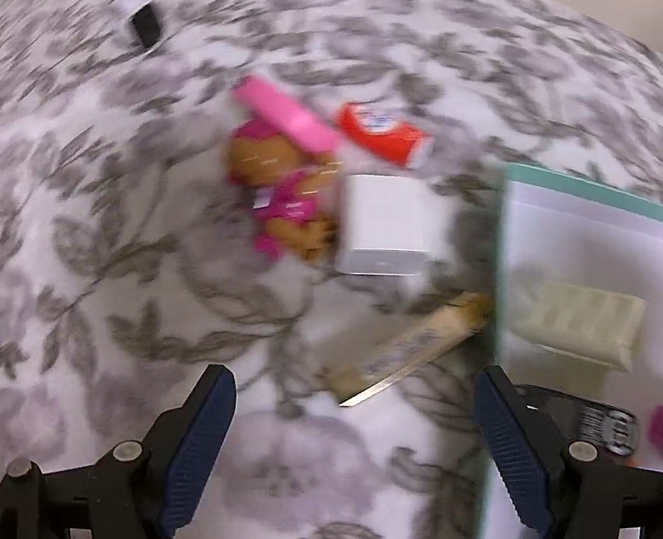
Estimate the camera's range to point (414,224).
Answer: Close to 18.4 cm.
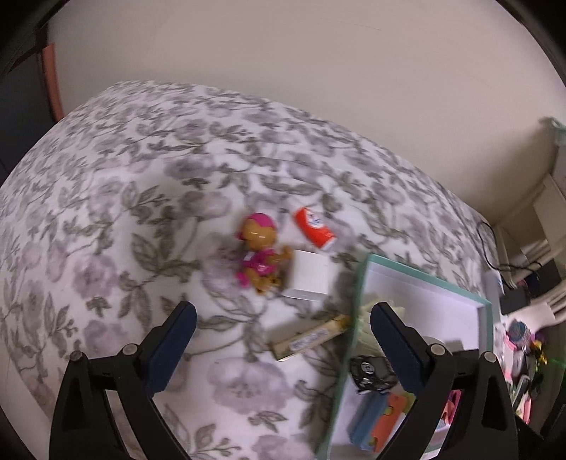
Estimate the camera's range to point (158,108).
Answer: Close to 34.6 cm.
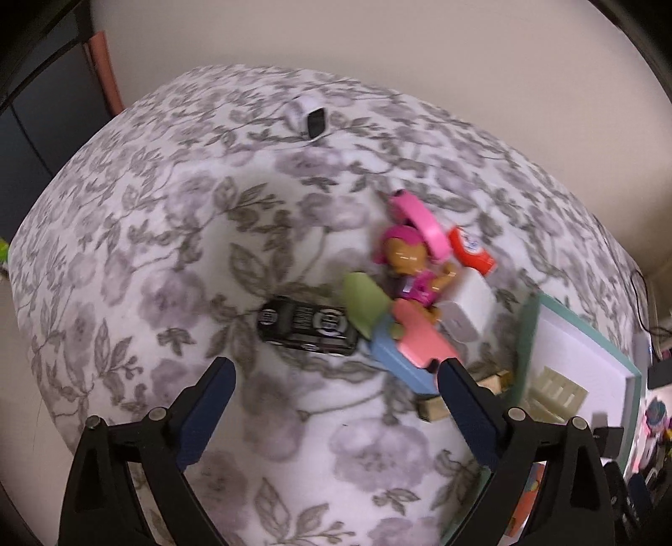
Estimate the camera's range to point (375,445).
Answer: Close to 15.6 cm.
